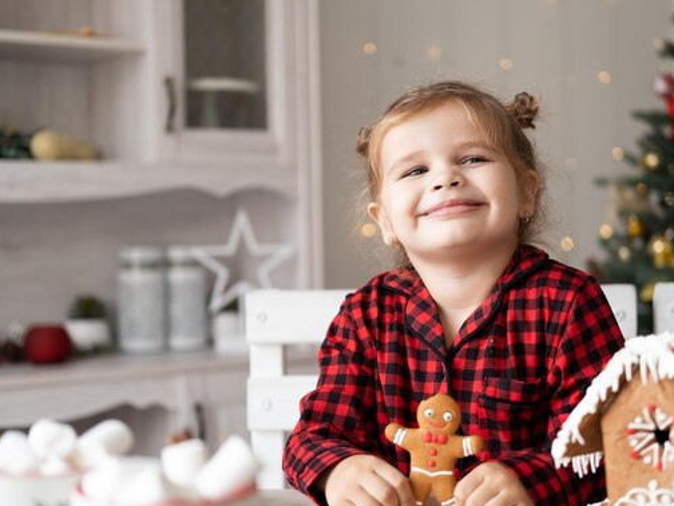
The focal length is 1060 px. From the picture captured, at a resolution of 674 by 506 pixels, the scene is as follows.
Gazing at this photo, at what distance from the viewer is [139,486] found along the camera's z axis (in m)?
0.47

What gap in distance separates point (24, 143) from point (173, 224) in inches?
20.3

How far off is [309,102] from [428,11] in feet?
2.26

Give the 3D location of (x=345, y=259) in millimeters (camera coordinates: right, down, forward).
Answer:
(24, 17, 2946)

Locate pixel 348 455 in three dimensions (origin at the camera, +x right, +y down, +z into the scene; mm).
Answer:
(10, 172, 899)

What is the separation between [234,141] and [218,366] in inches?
20.8

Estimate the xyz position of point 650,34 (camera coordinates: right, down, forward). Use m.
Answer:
(1.06, -0.74, 3.55)

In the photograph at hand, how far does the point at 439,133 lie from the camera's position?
40.4 inches

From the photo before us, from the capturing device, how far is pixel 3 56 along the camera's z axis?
2.50 meters

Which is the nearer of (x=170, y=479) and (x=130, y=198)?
(x=170, y=479)

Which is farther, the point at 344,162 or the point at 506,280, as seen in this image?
the point at 344,162

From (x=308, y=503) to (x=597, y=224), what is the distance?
307 cm

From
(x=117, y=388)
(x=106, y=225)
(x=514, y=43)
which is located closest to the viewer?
(x=117, y=388)

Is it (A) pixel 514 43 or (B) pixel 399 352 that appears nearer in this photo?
(B) pixel 399 352

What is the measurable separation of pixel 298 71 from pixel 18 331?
895 mm

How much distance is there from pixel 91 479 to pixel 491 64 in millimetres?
2849

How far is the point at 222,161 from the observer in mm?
2486

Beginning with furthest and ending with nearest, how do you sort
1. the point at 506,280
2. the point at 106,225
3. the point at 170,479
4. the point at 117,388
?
1. the point at 106,225
2. the point at 117,388
3. the point at 506,280
4. the point at 170,479

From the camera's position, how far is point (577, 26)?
11.2 ft

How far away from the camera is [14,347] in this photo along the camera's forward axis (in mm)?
2401

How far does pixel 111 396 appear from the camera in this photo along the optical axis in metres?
2.27

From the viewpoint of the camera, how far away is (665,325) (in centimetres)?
116

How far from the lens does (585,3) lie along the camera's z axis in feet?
11.2
